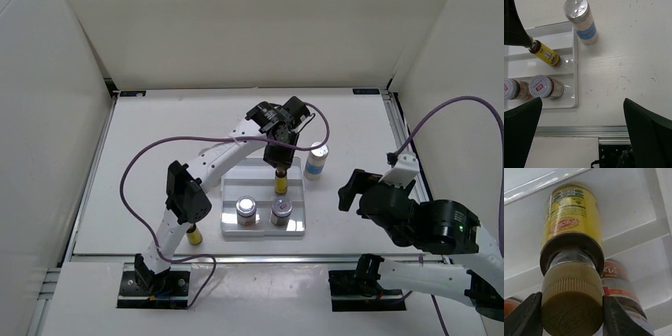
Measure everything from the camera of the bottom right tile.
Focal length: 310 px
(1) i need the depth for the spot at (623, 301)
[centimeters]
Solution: The spot at (623, 301) sits 24.6 centimeters from the camera.
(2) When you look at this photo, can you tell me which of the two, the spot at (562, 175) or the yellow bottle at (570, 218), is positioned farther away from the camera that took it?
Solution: Out of the spot at (562, 175) and the yellow bottle at (570, 218), the one further from the camera is the spot at (562, 175).
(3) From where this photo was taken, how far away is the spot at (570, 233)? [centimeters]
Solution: The distance from the camera to the spot at (570, 233) is 16.9 centimeters.
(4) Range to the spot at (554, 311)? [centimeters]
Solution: The spot at (554, 311) sits 13.2 centimeters from the camera.
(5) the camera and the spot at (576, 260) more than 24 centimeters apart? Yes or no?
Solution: no
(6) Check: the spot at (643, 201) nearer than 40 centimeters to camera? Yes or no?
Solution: yes
